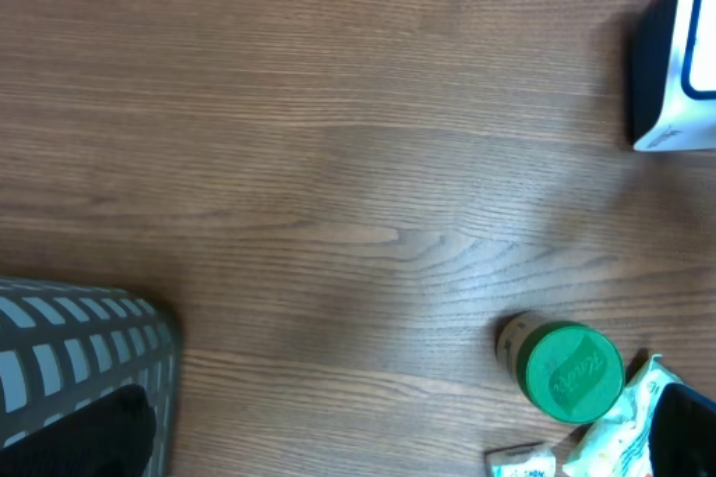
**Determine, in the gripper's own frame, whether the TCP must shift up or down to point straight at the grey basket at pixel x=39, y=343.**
Down

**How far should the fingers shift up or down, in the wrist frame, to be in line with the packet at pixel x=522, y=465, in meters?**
Down 0.232 m

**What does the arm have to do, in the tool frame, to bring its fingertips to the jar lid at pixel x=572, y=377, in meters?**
Right 0.131 m / down 0.132 m / forward 0.160 m

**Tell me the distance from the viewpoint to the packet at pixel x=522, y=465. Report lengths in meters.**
Roughly 0.353 m

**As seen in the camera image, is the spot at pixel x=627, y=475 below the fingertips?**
Yes

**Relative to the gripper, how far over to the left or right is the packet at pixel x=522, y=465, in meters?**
Right 0.117 m

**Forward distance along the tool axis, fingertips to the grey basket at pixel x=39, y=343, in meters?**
Roughly 0.091 m

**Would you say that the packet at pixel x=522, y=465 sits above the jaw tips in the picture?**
No

